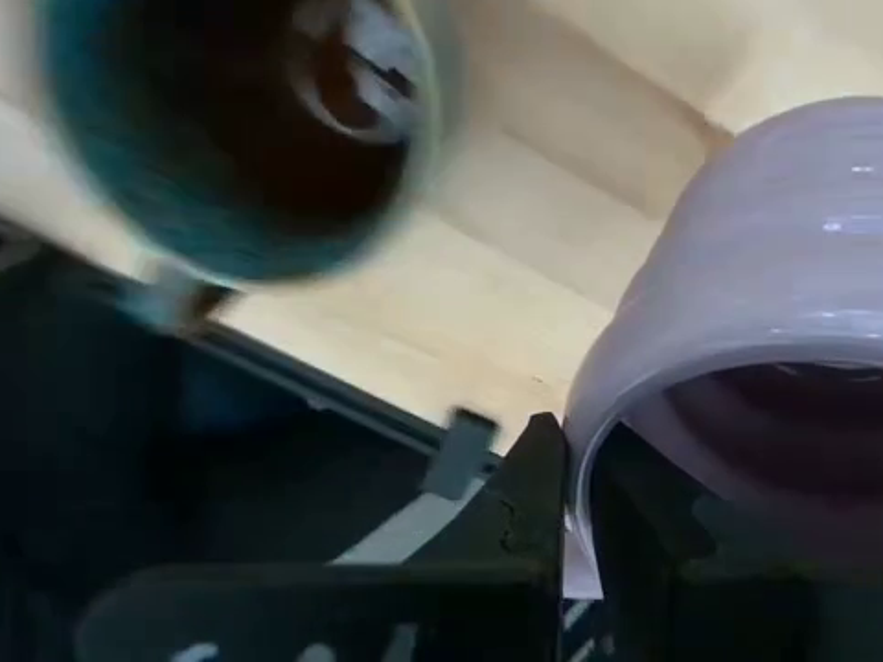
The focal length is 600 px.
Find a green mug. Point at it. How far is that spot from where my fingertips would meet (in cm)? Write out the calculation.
Where the fingertips would meet: at (581, 437), depth ≈ 10.9 cm
Green mug: at (252, 111), depth ≈ 21.8 cm
Ahead = object depth - fingertip depth = 21.8 - 10.9 = 10.9 cm
Right of the fingertips ≈ -11.0 cm
Down from the fingertips ≈ -10.1 cm
Total distance = √(ahead² + right² + down²) = √(10.9² + (-11.0)² + (-10.1)²) = 18.5 cm
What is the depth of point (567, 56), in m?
0.239
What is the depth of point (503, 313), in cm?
29.4
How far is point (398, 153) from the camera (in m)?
0.244
